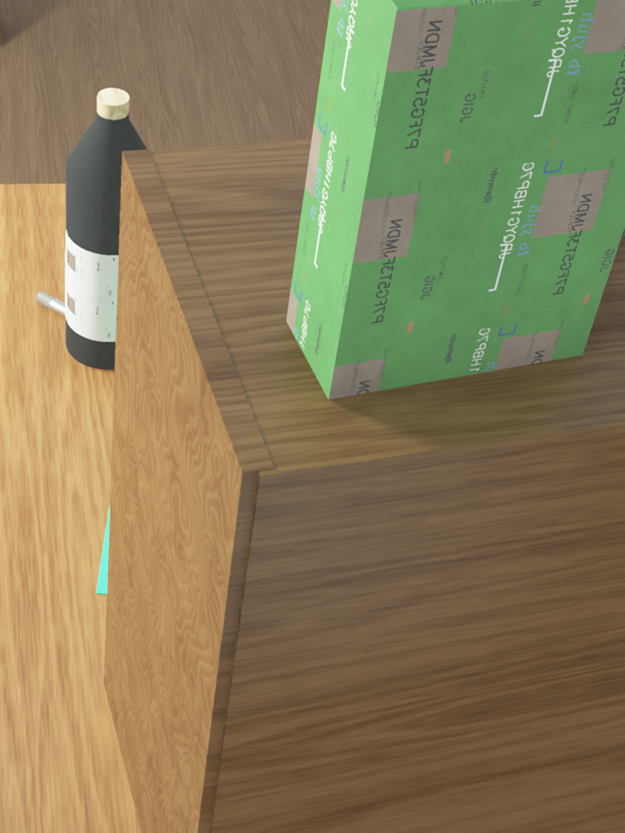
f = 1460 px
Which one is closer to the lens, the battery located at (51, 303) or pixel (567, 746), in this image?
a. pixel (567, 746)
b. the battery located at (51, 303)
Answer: a
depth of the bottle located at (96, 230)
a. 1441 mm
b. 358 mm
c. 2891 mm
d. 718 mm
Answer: a
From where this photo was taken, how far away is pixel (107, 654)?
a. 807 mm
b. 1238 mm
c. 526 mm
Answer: b
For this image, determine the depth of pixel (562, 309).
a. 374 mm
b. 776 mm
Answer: b
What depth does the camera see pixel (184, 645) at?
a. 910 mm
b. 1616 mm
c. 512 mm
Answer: a
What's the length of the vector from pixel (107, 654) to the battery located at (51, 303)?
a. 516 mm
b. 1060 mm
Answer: a
